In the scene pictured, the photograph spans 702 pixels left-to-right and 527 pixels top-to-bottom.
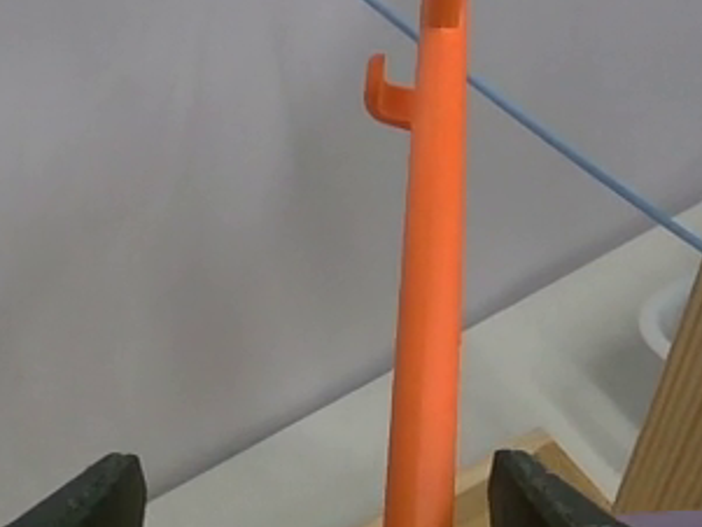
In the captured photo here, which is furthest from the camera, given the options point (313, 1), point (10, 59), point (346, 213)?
point (346, 213)

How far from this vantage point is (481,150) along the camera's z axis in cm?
67.9

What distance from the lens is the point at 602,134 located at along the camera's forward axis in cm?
75.3

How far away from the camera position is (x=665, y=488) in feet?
1.530

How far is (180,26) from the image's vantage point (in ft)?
1.580

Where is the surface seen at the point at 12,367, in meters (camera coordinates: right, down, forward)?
(-0.205, 0.063, 0.541)

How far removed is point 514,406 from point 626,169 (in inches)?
9.16

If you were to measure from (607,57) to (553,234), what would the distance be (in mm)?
161

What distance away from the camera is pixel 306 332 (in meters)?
0.682

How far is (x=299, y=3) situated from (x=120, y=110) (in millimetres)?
116

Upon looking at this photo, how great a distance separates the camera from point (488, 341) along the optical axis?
2.553ft

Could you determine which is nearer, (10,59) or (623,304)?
(10,59)

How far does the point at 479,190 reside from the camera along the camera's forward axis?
27.72 inches

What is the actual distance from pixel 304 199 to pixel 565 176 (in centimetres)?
25.7

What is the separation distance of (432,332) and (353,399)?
0.596 metres

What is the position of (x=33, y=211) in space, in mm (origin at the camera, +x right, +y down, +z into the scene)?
(-170, -28, 489)

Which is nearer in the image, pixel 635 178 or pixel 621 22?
pixel 621 22

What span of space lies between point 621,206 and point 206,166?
43.7cm

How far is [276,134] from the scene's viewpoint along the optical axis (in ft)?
1.835

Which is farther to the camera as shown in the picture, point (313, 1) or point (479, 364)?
point (479, 364)

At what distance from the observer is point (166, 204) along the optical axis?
1.767 ft

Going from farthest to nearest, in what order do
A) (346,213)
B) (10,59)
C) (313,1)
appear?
(346,213), (313,1), (10,59)

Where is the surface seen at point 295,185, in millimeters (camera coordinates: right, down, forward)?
(-36, -48, 591)
